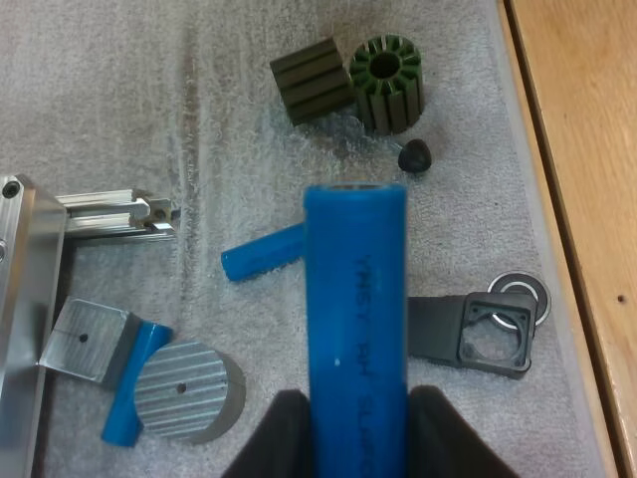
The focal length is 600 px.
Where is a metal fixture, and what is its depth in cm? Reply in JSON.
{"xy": [92, 339], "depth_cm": 32.4}
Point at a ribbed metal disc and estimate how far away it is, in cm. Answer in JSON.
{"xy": [191, 385], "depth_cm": 30.5}
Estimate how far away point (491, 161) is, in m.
0.348
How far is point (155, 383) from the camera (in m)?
0.309
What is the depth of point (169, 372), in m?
0.310
